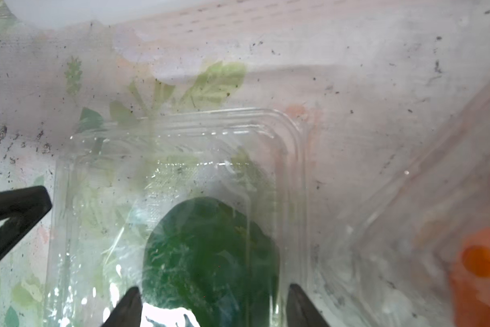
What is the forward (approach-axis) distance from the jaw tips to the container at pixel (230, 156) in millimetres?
96 millimeters.
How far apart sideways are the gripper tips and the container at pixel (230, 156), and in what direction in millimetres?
Right 12 millimeters.
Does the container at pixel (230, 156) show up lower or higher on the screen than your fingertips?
Higher.
